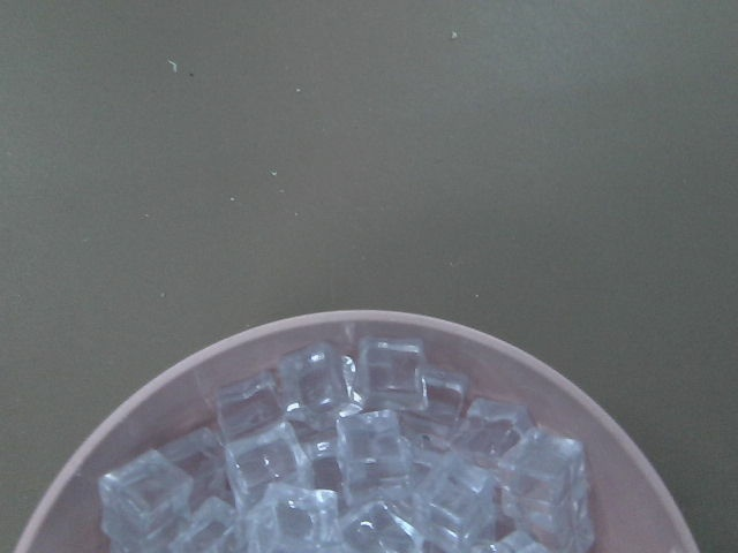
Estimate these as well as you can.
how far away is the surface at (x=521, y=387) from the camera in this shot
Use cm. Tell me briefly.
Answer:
From where the picture was taken, the surface at (x=521, y=387) is about 17.5 centimetres away.
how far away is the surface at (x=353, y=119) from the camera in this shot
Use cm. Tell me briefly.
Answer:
From where the picture was taken, the surface at (x=353, y=119) is about 28.5 centimetres away.
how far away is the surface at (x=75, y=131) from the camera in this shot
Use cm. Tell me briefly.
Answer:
From where the picture was taken, the surface at (x=75, y=131) is about 28.0 centimetres away.
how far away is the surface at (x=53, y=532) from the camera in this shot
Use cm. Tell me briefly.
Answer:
From where the picture was taken, the surface at (x=53, y=532) is about 15.3 centimetres away.
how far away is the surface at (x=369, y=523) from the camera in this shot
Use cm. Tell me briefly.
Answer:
From where the picture was taken, the surface at (x=369, y=523) is about 17.7 centimetres away.
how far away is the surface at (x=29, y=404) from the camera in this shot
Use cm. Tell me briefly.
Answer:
From where the picture was taken, the surface at (x=29, y=404) is about 24.9 centimetres away.
